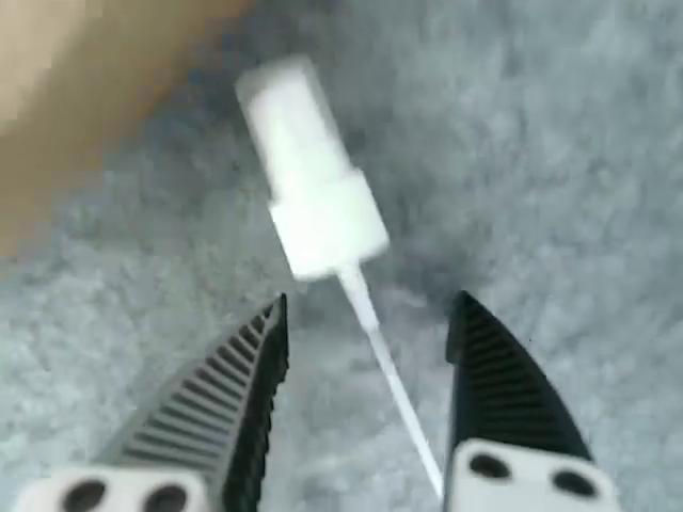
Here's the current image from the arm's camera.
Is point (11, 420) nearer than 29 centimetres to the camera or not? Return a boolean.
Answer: True
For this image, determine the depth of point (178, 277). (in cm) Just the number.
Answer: 14.0
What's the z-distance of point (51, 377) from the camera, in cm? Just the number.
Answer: 15.0
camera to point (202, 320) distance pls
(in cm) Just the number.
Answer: 14.4
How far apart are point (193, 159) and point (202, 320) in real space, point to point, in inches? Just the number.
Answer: 1.9
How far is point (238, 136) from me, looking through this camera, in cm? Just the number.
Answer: 13.0
